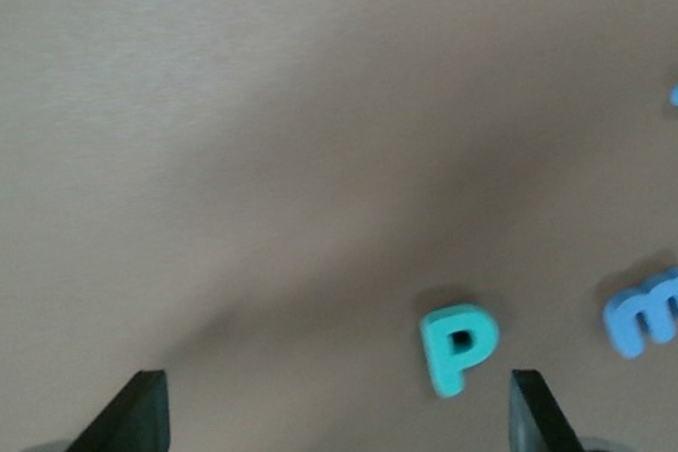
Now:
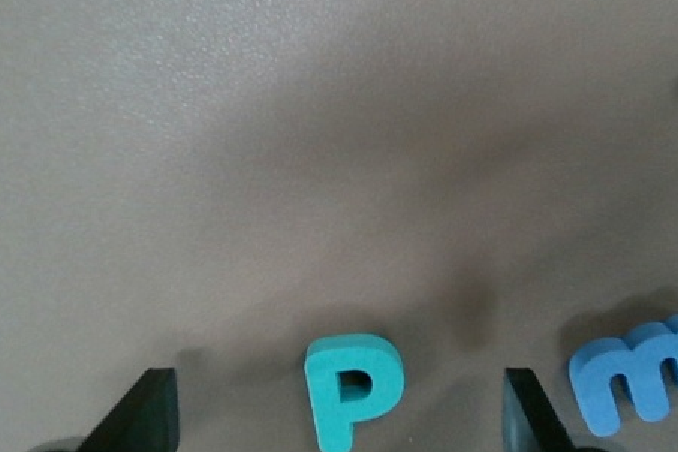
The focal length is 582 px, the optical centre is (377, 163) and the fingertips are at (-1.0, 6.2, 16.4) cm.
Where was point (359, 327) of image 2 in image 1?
[458, 300]
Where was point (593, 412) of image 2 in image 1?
[624, 341]
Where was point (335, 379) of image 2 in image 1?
[447, 340]
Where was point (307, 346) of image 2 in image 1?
[420, 318]
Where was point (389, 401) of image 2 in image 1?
[488, 350]
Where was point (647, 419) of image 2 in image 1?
[661, 341]
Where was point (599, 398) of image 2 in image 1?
[627, 330]
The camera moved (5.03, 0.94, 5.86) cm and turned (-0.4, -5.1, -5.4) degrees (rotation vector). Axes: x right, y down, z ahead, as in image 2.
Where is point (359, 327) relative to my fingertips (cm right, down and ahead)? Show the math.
In image 1: (458, 300)
Lens distortion: small
With the camera's turn undone = (458, 300) rotated by (0.4, 5.1, 5.4) degrees = (498, 307)
Parallax in x = 498 - 359 = 139 px
Pixels from centre = 498 - 377 = 121 px
Depth = (focal length × move right - pixels from centre × move ahead) / parallax = (582 × 5.03 - 121 × 5.86) / 139 = (2927.46 - 709.06) / 139 = 2218.4 / 139 = 16.0 cm
Right of the camera = (x - centre x) × depth / focal length = (359 - 377) × 16.0 / 582 = -0.5 cm
Down from the camera = (y - centre y) × depth / focal length = (327 - 163) × 16.0 / 582 = 4.5 cm
Offset = (right, down, depth) - fingertips = (-0.5, 4.5, 16.0) - (-1.0, 6.2, 16.4) = (0.5, -1.7, -0.4) cm
Is that point where the fingertips would close? maybe
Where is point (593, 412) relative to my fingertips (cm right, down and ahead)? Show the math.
In image 1: (624, 341)
Lens distortion: small
With the camera's turn undone = (624, 341) rotated by (0.4, 5.1, 5.4) degrees = (668, 370)
Parallax in x = 668 - 593 = 75 px
Pixels from centre = 668 - 377 = 291 px
Depth = (focal length × move right - pixels from centre × move ahead) / parallax = (582 × 5.03 - 291 × 5.86) / 75 = (2927.46 - 1705.26) / 75 = 1222.2 / 75 = 16.3 cm
Right of the camera = (x - centre x) × depth / focal length = (593 - 377) × 16.3 / 582 = 6.0 cm
Down from the camera = (y - centre y) × depth / focal length = (412 - 163) × 16.3 / 582 = 7.0 cm
Offset = (right, down, depth) - fingertips = (6.0, 7.0, 16.3) - (-1.0, 6.2, 16.4) = (7.0, 0.8, -0.1) cm
Is that point where the fingertips would close? no
